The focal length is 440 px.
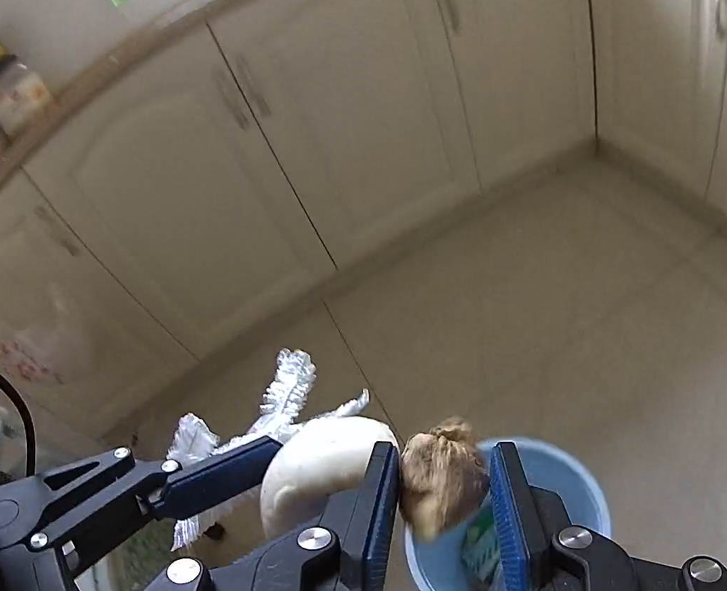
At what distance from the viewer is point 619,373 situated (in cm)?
71.3

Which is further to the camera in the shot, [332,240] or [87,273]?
[332,240]

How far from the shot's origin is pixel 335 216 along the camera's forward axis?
97.9 cm

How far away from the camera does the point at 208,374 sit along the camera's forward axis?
3.571ft

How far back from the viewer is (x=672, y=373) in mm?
664

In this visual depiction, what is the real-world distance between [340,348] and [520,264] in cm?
45.7

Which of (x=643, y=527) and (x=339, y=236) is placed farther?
(x=339, y=236)

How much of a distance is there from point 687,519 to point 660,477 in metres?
0.093

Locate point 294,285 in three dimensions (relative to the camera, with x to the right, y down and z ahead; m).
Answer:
(-0.167, -0.025, 1.049)

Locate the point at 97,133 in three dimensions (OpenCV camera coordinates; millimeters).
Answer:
(-491, -299, 648)

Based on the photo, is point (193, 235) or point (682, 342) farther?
point (193, 235)

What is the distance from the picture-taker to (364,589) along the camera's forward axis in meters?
0.065

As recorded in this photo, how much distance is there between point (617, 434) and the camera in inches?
25.33

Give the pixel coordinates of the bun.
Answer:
(317, 475)

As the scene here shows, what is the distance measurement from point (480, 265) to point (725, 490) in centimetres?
72.5

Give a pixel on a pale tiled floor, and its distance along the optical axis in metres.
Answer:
(621, 312), 0.789 metres

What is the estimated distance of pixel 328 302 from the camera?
3.588ft

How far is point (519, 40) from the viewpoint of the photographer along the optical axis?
33.13 inches

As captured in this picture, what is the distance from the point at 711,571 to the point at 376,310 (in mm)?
978
